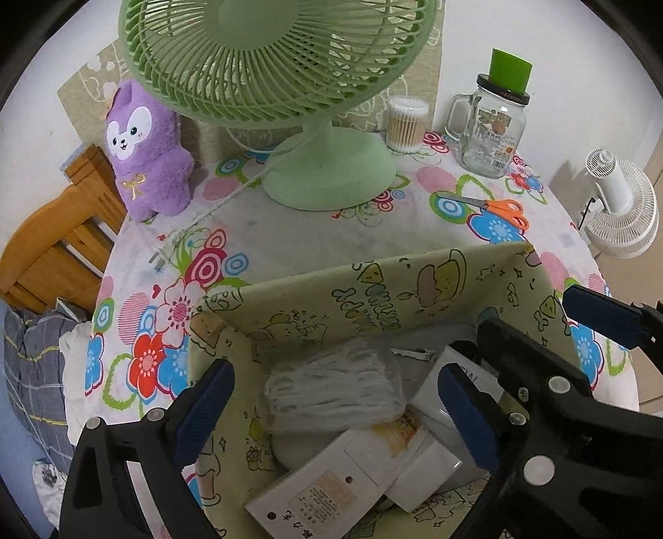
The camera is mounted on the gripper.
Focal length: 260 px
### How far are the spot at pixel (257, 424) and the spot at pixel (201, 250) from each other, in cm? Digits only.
20.5

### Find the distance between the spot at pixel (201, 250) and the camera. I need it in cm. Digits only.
25.8

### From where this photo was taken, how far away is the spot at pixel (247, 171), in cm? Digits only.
32.1

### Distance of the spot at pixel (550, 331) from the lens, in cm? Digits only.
10.4

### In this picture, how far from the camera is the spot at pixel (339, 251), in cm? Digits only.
24.2

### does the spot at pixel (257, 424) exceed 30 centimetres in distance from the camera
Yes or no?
no

